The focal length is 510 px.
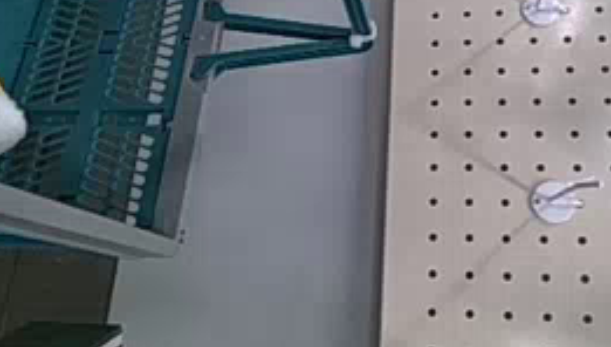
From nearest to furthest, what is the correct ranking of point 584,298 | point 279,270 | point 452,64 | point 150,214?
point 150,214 → point 584,298 → point 452,64 → point 279,270

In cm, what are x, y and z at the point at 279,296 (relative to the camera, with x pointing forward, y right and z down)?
(45.9, -2.0, 10.7)

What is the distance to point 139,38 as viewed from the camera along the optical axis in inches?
14.71

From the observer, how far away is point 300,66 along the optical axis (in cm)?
50.7

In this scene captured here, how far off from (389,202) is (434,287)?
3.01 inches

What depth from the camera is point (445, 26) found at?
44.3cm

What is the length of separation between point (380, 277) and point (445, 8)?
25.1cm

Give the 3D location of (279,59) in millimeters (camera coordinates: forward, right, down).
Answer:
(342, -16, -77)

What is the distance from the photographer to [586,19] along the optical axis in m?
0.41

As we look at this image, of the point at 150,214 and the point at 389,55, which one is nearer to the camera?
the point at 150,214

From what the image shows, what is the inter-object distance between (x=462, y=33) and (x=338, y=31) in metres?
0.16

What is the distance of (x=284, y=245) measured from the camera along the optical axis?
0.47 metres

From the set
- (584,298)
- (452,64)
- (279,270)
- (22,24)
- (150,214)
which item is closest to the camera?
(150,214)

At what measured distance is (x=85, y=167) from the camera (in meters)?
0.35

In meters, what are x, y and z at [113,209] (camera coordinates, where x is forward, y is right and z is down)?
(0.339, -0.119, 0.022)

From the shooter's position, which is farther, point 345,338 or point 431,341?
point 345,338

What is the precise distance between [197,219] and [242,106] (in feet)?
0.38

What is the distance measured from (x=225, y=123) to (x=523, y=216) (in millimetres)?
294

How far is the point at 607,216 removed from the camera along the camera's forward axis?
1.214 ft

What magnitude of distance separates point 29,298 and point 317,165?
257mm

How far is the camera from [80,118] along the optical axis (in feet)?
1.19

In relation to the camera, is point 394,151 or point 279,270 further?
point 279,270

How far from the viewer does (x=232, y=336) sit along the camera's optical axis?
0.46m
